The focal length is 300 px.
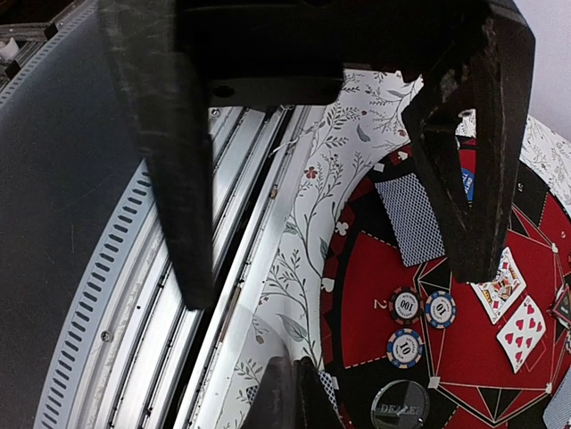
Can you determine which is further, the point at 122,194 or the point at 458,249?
the point at 122,194

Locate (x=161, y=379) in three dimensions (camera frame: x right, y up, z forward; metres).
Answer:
(-0.113, -0.151, 0.232)

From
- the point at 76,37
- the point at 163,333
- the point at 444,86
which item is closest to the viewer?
the point at 444,86

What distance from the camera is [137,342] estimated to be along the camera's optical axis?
24.1cm

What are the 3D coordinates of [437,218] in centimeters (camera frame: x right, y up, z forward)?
(5.3, -0.2, 9.8)

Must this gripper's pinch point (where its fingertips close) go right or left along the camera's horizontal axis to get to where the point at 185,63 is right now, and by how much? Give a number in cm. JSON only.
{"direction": "left", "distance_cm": 2.1}

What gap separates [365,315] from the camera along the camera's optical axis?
0.272 meters

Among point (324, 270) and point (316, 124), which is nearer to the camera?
point (324, 270)

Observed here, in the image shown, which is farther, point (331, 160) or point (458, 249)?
point (331, 160)

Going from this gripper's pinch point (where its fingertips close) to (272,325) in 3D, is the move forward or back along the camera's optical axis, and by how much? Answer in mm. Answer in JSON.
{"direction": "forward", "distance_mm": 171}

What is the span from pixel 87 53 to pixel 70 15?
205 mm

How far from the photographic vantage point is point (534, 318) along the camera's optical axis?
28.1 centimetres

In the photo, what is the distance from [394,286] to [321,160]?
0.159 metres

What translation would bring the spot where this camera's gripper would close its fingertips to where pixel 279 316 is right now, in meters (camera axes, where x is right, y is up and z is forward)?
(-0.008, -0.043, 0.175)

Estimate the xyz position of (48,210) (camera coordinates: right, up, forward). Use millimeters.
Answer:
(-273, 2, 276)

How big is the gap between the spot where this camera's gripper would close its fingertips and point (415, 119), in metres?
0.102

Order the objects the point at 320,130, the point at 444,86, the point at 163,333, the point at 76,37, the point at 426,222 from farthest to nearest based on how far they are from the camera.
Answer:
the point at 76,37 → the point at 320,130 → the point at 426,222 → the point at 163,333 → the point at 444,86

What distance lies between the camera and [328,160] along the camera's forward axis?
1.118 ft

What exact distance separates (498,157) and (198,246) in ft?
0.249

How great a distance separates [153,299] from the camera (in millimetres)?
259

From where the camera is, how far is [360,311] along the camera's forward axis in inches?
10.77

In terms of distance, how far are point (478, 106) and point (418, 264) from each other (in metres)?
0.257

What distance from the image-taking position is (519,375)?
0.254 metres

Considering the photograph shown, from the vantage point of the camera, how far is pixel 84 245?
0.267 m

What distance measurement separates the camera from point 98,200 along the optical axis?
0.289 metres

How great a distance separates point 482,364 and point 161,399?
33.1cm

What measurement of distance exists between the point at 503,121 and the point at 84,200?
0.359 meters
